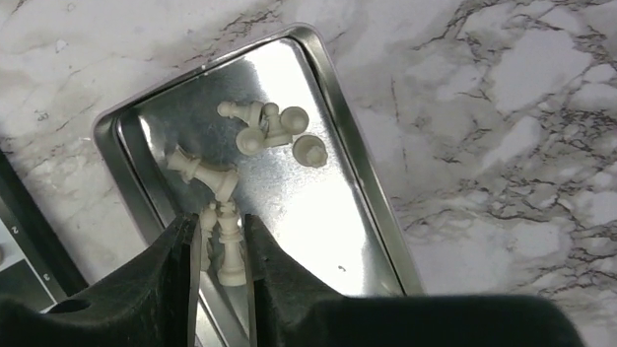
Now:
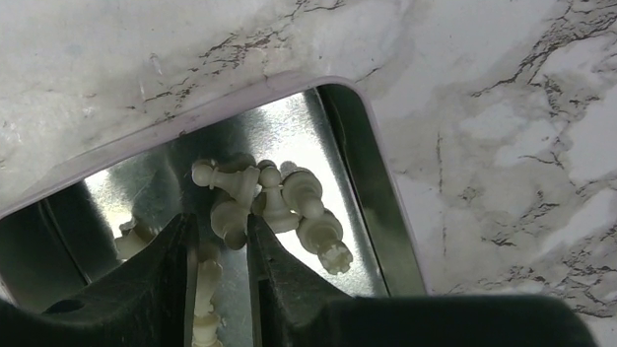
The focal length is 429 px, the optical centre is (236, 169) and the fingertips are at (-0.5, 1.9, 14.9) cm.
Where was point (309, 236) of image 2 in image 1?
[298, 145]
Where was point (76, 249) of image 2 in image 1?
[139, 167]
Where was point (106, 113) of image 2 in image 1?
[159, 71]
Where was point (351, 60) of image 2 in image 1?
[324, 28]
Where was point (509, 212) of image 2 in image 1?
[452, 136]
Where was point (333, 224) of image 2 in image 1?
[316, 138]
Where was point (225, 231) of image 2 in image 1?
[241, 142]
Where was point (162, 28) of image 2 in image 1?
[195, 12]
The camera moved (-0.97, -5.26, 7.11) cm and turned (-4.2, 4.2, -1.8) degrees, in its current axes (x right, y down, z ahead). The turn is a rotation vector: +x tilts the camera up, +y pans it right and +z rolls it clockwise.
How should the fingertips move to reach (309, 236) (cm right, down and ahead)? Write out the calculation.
In image 1: (298, 145)
Lens distortion: small
With the camera's turn undone = (298, 145) rotated by (4.2, -4.2, 1.8) degrees = (268, 115)
Shift in y = 115 - 236 = -121 px
Pixels from centre = 115 - 169 = -54 px
Depth = (focal length * move down - pixels from centre * move ahead) / shift = (429 * (-5.26) - (-54) * 7.11) / (-121) = (-2256.54 - (-383.94)) / (-121) = -1872.6 / (-121) = 15.5 cm
Right of the camera = (x - centre x) * depth / focal length = (309 - 236) * 15.5 / 429 = 2.6 cm
Down from the camera = (y - centre y) * depth / focal length = (236 - 169) * 15.5 / 429 = 2.4 cm
Offset = (right, down, depth) - fingertips = (2.6, 2.4, 15.5) - (-0.5, 1.9, 14.9) = (3.1, 0.5, 0.6) cm
Would closing now pinch that exact spot? maybe
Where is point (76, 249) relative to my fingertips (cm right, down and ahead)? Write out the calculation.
In image 1: (139, 167)
Lens distortion: small
With the camera's turn undone = (139, 167) rotated by (4.2, -4.2, 1.8) degrees = (106, 132)
Shift in y = 132 - 249 = -117 px
Pixels from centre = 132 - 169 = -37 px
Depth = (focal length * move down - pixels from centre * move ahead) / shift = (429 * (-5.26) - (-37) * 7.11) / (-117) = (-2256.54 - (-263.07)) / (-117) = -1993.47 / (-117) = 17.0 cm
Right of the camera = (x - centre x) * depth / focal length = (76 - 236) * 17.0 / 429 = -6.3 cm
Down from the camera = (y - centre y) * depth / focal length = (249 - 169) * 17.0 / 429 = 3.2 cm
Offset = (right, down, depth) - fingertips = (-6.3, 3.2, 17.0) - (-0.5, 1.9, 14.9) = (-5.8, 1.3, 2.1) cm
Would closing now pinch that exact spot? no
